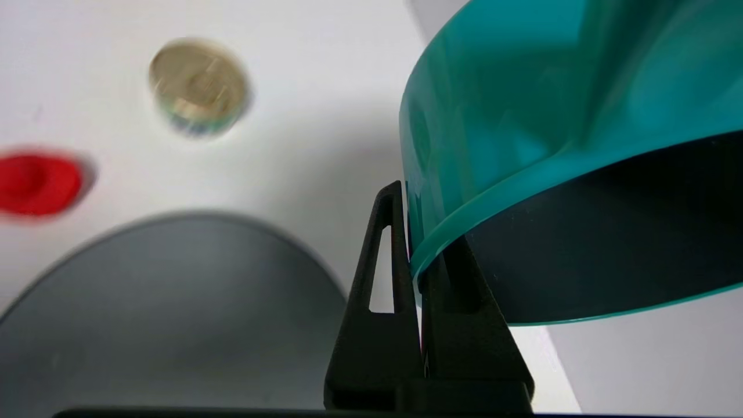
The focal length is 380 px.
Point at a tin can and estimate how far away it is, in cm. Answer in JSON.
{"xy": [197, 76], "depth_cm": 28.9}
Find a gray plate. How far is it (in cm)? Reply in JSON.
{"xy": [184, 317], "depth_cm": 25.8}
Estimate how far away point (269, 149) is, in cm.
34.1
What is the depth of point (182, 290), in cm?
26.1
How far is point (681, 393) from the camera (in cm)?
36.4
